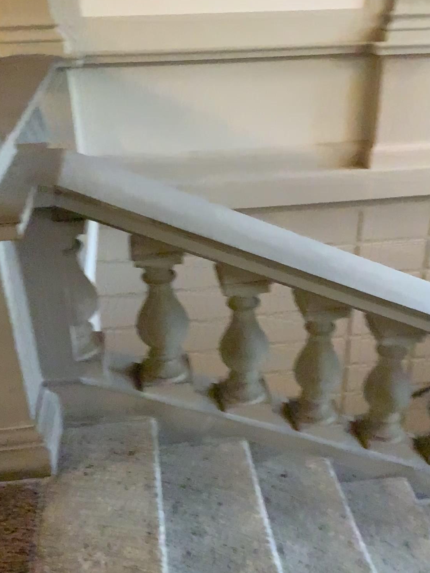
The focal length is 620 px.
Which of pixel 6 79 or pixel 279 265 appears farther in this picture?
pixel 6 79

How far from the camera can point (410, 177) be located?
4624 mm

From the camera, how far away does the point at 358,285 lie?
2078 mm

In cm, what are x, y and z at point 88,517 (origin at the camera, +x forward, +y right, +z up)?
(182, -37, -67)

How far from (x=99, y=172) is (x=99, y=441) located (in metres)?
0.91

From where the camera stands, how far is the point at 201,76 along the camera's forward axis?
4.32m

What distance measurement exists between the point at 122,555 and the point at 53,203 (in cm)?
100

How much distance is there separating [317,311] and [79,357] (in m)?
0.84

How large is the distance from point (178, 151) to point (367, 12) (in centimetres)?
165

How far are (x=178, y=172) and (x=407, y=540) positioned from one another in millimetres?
2999

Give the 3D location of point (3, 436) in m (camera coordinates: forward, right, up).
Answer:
(1.91, -0.65, -0.46)

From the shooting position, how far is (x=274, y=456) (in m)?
2.39

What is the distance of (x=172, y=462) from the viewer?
2227mm

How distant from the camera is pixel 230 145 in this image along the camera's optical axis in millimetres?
4551

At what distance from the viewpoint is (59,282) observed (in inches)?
78.1

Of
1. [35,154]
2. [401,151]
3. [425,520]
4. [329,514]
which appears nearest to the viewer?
[35,154]

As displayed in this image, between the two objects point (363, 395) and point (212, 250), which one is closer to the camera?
point (212, 250)

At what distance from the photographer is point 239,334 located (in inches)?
86.2

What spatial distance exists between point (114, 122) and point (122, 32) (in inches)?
24.1

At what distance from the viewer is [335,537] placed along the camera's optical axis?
84.5 inches

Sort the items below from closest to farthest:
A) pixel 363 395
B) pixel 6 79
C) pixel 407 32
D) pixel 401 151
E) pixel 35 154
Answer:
pixel 35 154 → pixel 363 395 → pixel 6 79 → pixel 407 32 → pixel 401 151

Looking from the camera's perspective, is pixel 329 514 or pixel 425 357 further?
pixel 425 357

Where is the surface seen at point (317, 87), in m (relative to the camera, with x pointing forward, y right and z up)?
(4.46, 0.75, 1.46)
